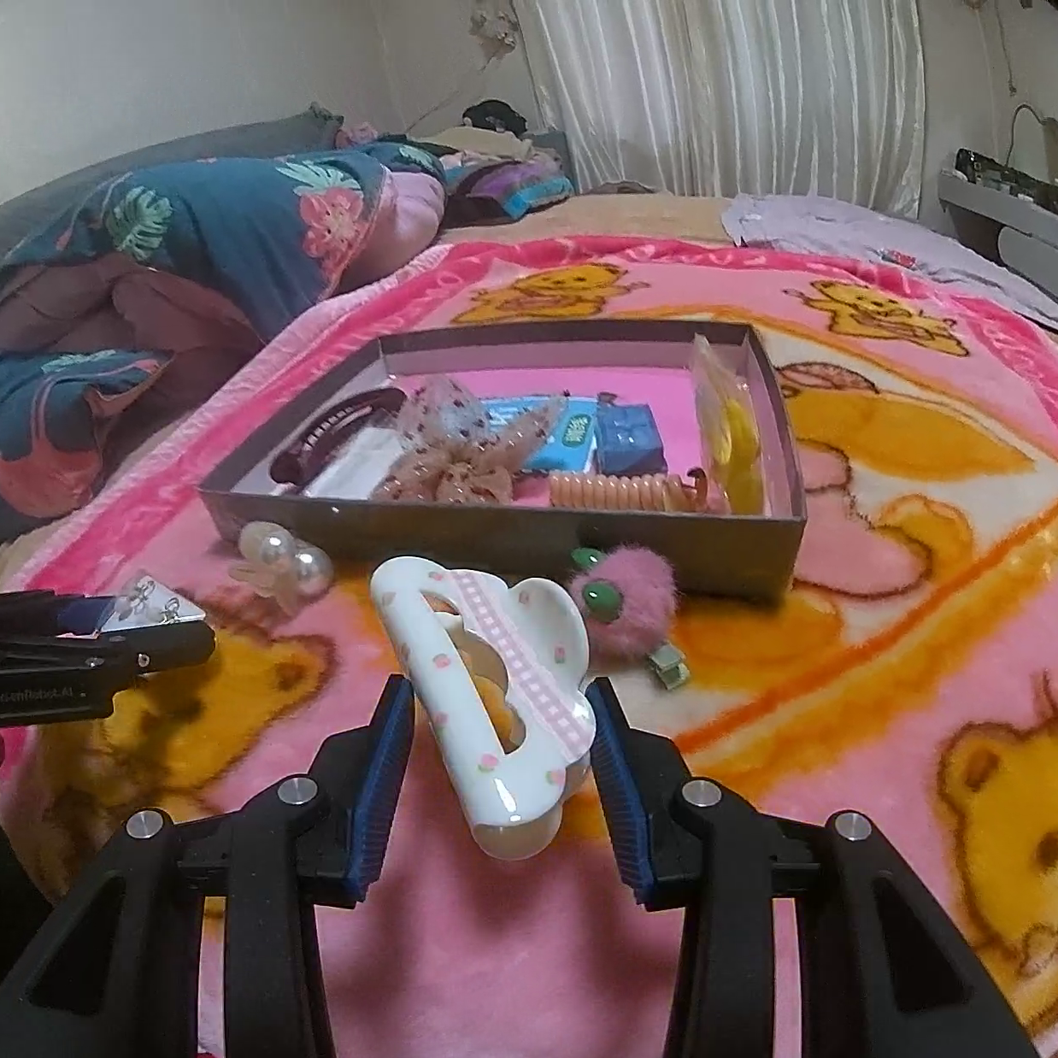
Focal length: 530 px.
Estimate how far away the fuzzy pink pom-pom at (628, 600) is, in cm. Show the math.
True span ≈ 3.7 cm
Edge pixels: (610, 554), (649, 652)
Apparent span = sqrt((649 - 610)^2 + (652 - 554)^2) = 105 px
Depth = focal length * true span / apparent span = 530 * 3.7 / 105 = 18.7 cm
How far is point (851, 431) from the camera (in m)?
0.263
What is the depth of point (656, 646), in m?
0.173
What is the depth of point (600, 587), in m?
0.171
